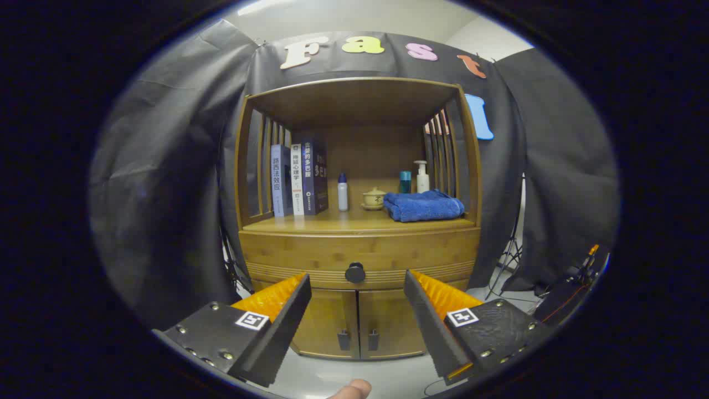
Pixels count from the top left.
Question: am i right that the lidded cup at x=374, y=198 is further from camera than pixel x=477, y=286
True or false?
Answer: false

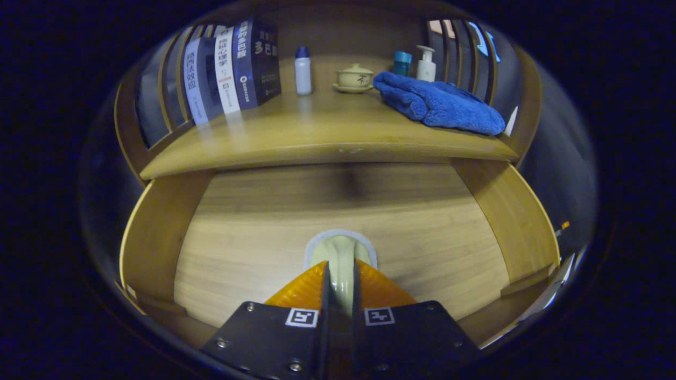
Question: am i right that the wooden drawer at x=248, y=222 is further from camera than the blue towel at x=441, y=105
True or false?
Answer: true

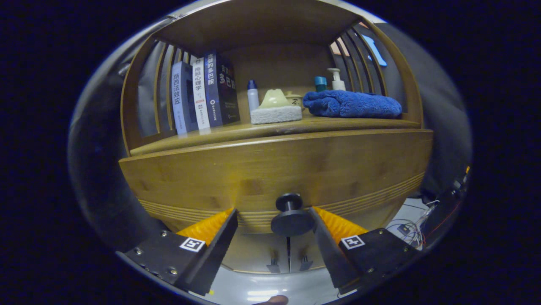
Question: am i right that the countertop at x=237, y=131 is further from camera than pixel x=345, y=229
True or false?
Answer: true

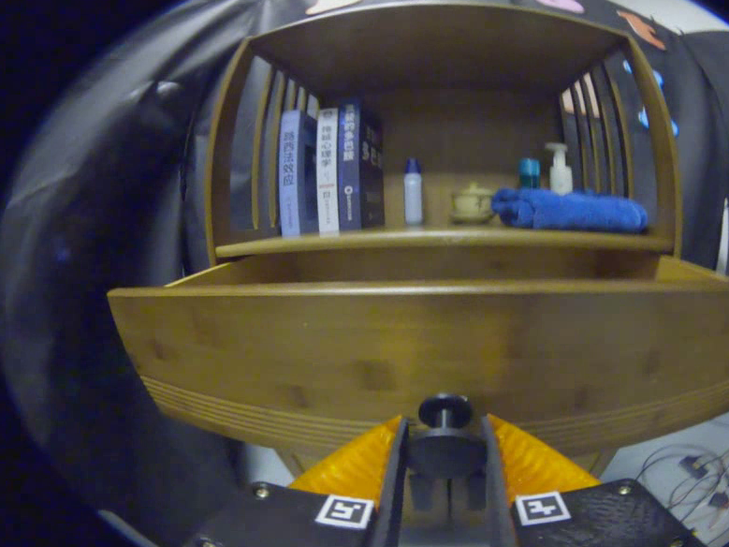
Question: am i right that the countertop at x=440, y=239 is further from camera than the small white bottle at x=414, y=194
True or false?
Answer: false

